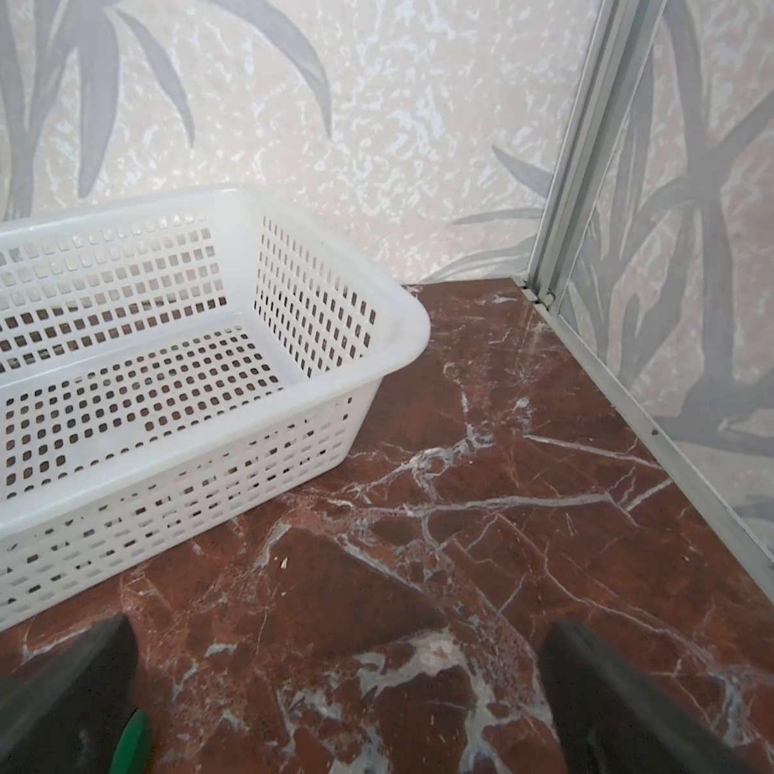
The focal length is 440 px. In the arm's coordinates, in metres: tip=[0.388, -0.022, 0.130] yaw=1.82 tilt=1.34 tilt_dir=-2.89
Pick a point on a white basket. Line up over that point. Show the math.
White basket: pixel (59, 388)
Where the gripper would land: below the image
Gap right in the image ~ -0.218 m
Gap up in the image ~ 0.218 m
Image right, in the arm's axes = (cos(yaw), sin(yaw)) = (cos(1.82), sin(1.82)) = (-0.247, 0.969)
Image up, in the arm's axes = (-sin(yaw), cos(yaw)) = (-0.969, -0.247)
Move = gap right * image right + gap up * image up = -0.218 * (-0.247, 0.969) + 0.218 * (-0.969, -0.247) = (-0.157, -0.265) m
Goal = tip + move = (0.388, -0.022) + (-0.157, -0.265) = (0.231, -0.287) m
Length of the move = sqrt((-0.157)**2 + (-0.265)**2) = 0.308 m
Lined up already (within 0.02 m)? 0.308 >= 0.02, so no
